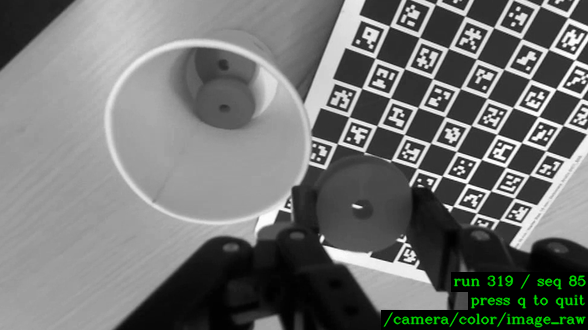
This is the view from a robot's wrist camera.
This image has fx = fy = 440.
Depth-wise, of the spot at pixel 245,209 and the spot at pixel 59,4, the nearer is the spot at pixel 245,209.
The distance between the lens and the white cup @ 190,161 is 10in.
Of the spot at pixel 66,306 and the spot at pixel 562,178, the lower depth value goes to the spot at pixel 562,178.
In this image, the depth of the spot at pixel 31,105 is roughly 12in.
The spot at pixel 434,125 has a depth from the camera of 12in.
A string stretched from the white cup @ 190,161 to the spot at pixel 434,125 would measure 6in.
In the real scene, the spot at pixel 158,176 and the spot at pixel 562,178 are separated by 11in, point to point.
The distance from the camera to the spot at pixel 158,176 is 9in.
